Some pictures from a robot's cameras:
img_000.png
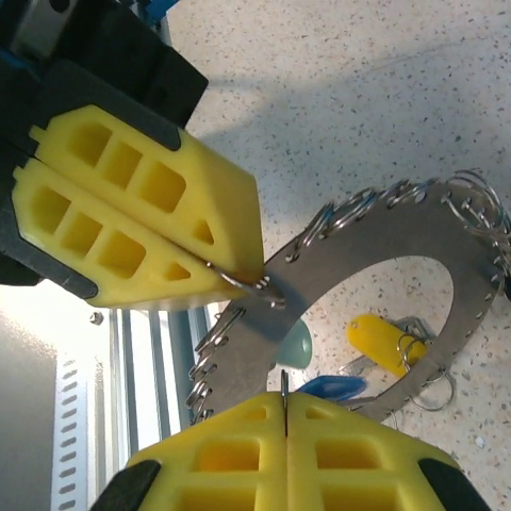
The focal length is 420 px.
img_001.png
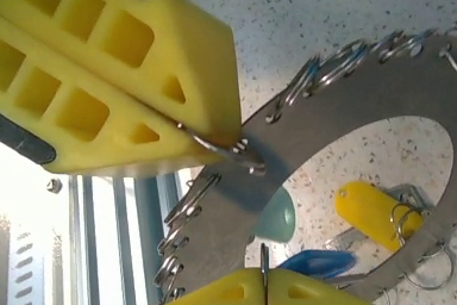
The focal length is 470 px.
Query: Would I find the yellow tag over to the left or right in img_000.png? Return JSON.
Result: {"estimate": "right"}
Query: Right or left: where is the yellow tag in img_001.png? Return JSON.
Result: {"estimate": "right"}
